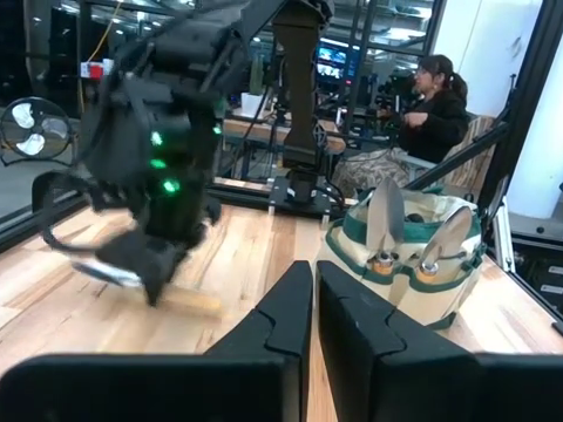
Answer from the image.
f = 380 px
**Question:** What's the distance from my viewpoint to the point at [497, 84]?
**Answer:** About 371.3cm

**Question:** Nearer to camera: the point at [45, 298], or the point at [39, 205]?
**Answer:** The point at [45, 298]

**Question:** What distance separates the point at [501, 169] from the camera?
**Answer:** About 73.3cm

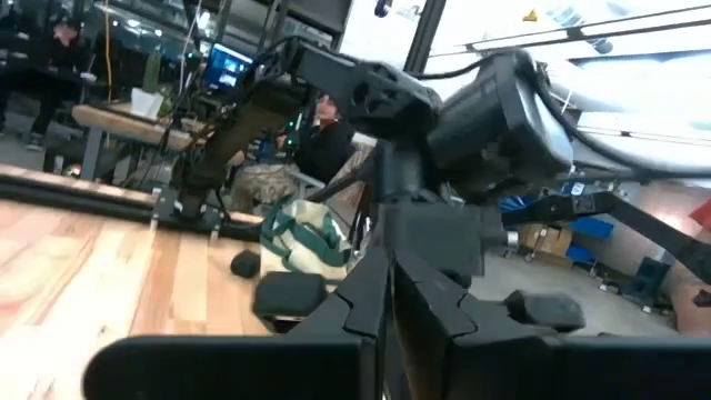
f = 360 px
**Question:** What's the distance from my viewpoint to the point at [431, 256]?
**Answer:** About 20.3cm

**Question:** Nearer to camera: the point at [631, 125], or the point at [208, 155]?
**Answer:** The point at [208, 155]

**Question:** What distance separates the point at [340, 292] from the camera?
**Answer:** About 7.5cm

